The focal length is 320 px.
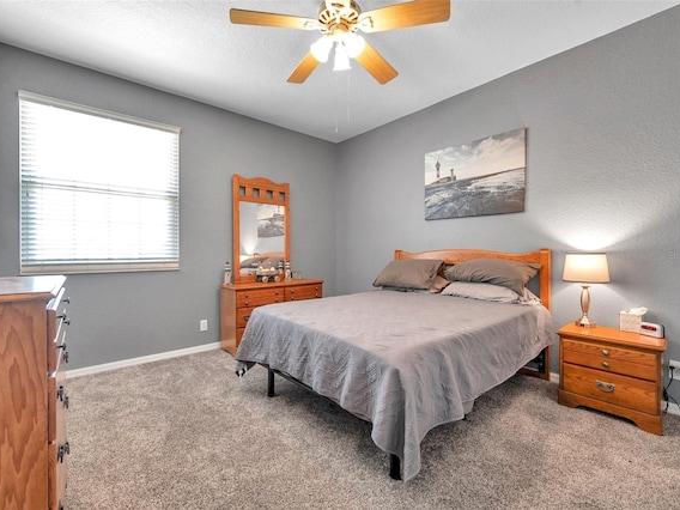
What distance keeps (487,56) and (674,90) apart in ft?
4.19

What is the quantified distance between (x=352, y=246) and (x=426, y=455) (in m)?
3.27

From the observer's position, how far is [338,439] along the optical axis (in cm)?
186

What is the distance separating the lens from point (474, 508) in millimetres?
1386

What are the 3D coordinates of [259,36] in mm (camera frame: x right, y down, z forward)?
(-625, -1677, 2423)

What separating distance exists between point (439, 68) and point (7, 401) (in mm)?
3481

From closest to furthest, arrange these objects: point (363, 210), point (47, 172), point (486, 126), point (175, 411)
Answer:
1. point (175, 411)
2. point (47, 172)
3. point (486, 126)
4. point (363, 210)

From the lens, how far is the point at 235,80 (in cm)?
303

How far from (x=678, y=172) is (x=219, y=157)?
4001 mm

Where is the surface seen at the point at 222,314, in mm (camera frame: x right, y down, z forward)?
(-1359, 681, 3603)

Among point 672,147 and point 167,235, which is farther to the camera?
point 167,235

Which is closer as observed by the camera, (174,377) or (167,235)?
(174,377)

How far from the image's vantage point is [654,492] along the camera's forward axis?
1.51m

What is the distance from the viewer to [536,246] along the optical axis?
2.96m

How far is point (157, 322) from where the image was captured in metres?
3.19

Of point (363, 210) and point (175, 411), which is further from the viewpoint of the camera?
point (363, 210)

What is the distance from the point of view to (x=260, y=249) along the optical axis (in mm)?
3986

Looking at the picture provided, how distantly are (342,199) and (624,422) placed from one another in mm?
3816

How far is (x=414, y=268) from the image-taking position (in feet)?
11.2

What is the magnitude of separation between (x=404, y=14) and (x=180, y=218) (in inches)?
109

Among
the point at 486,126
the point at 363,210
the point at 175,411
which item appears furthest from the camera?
the point at 363,210

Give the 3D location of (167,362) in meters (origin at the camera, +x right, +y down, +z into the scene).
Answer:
(-1.73, 1.07, 3.12)

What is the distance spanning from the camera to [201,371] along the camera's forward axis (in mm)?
2883
